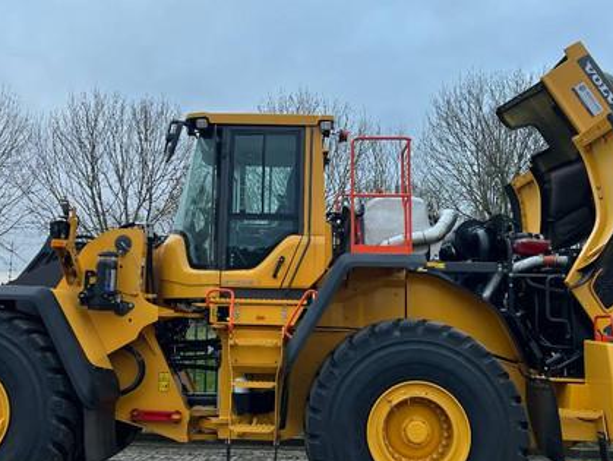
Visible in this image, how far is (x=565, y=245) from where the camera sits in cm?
672

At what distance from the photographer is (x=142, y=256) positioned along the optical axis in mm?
6110

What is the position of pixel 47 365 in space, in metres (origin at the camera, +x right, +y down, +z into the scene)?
(-1.98, 1.03, 5.48)

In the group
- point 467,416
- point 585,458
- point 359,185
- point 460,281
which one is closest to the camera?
point 467,416

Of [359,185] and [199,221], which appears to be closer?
[199,221]

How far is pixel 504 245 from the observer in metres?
6.35

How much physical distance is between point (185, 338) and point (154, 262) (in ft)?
2.70

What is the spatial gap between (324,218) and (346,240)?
0.34 m

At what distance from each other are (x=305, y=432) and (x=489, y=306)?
1876 mm

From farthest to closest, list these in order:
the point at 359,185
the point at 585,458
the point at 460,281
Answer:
the point at 359,185 → the point at 585,458 → the point at 460,281

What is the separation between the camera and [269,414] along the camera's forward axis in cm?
597

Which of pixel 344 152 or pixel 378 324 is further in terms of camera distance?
pixel 344 152

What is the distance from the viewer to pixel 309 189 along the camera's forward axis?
6066mm

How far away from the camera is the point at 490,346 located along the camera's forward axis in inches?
246

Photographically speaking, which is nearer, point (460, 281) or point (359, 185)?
point (460, 281)

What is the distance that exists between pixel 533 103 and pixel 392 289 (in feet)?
7.13

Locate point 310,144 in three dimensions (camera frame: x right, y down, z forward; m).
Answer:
(0.04, -0.73, 6.14)

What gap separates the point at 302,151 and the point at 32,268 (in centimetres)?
263

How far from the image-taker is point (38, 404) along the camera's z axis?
5396mm

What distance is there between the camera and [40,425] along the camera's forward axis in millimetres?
5369

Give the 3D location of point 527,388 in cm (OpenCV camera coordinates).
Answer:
(183, 131, 615)

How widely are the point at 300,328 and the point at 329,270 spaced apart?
0.53m

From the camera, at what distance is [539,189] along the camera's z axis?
722cm
